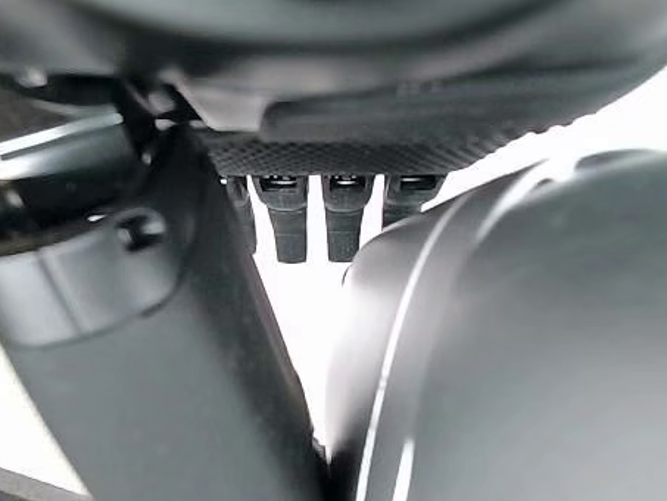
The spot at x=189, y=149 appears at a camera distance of 71 mm.
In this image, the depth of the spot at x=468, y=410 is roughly 64 mm.
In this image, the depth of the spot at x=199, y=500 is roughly 73 mm.
